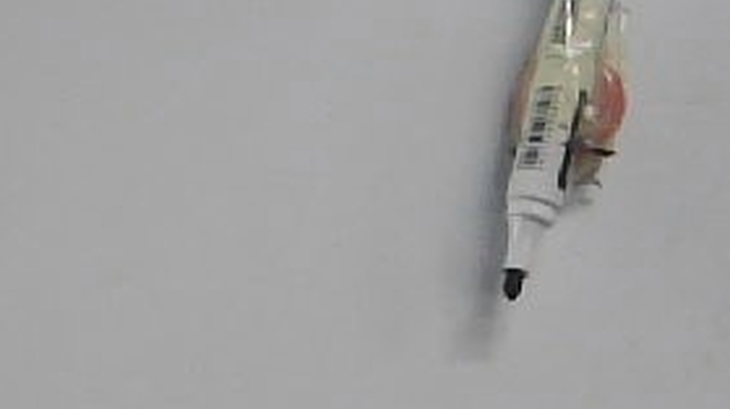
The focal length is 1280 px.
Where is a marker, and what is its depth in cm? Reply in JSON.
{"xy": [569, 110], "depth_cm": 33.6}
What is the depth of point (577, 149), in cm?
34.4
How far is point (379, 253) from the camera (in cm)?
34.9
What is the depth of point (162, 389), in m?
0.339
